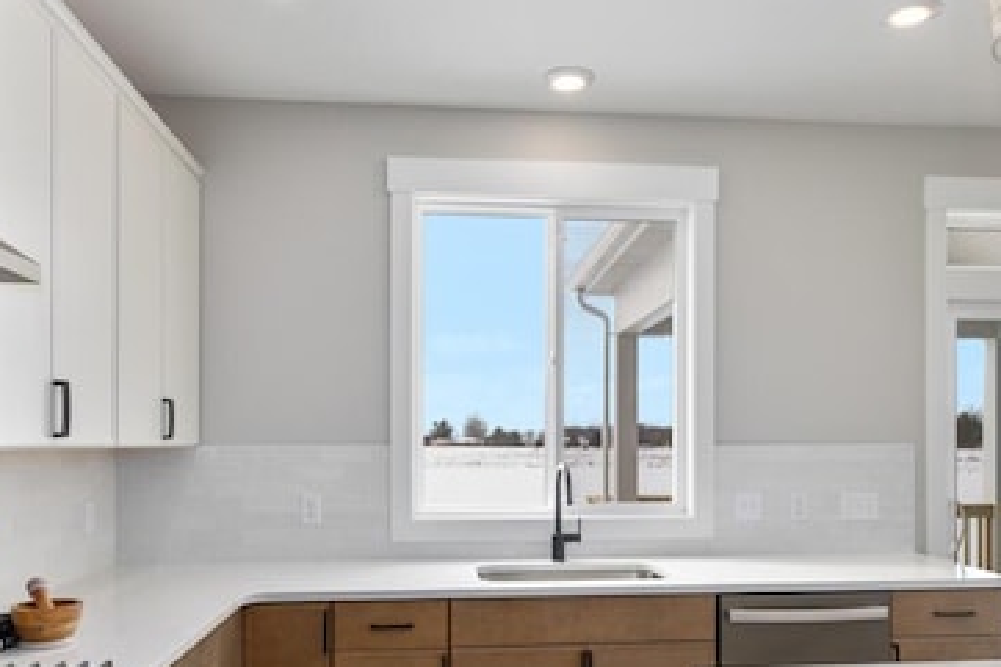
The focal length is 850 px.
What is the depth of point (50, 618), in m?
1.974
